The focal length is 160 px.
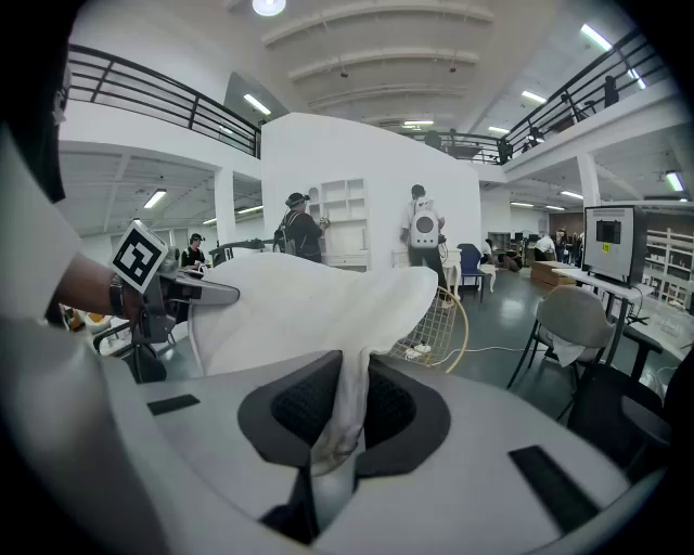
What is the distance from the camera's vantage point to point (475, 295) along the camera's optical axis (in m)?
2.203

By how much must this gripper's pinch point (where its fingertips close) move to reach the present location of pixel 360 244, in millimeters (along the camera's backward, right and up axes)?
(-2605, 194, 537)

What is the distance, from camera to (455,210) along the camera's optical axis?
2.254m

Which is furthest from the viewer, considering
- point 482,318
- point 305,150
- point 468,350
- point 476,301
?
point 305,150

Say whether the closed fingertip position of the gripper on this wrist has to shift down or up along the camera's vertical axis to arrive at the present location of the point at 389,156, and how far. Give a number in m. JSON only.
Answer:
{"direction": "up", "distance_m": 1.934}

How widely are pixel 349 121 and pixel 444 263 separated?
9.273ft

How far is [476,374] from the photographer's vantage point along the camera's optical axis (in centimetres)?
92.1

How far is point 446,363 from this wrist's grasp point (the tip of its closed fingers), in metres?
1.412

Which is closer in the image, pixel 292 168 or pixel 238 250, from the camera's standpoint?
pixel 238 250

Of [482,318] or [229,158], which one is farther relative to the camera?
[229,158]

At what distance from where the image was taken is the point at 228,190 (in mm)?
2186

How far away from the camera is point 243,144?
2.553 m

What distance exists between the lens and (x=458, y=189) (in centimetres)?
217.2

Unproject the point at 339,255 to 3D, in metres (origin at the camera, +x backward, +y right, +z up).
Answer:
(-2.269, -0.131, 0.252)

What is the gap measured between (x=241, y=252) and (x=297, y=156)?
2061 mm

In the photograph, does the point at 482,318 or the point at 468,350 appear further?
the point at 482,318

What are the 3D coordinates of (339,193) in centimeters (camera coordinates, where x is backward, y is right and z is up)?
(-255.2, -15.5, 131.9)

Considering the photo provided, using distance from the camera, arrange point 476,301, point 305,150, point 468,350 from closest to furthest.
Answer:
point 468,350
point 476,301
point 305,150

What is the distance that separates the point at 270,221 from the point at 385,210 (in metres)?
2.223

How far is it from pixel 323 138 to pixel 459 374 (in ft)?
12.111

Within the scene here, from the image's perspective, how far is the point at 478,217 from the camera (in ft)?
7.175

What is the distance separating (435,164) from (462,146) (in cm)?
237.5

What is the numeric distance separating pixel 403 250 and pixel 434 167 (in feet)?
4.831

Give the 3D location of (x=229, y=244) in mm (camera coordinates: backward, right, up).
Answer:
(-1805, -1526, 368)

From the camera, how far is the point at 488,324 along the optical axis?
1.463m

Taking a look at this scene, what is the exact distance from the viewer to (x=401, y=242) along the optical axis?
2.551 meters

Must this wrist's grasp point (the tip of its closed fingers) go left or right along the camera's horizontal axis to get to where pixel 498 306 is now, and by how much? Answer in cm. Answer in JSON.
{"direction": "right", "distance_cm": 205.4}
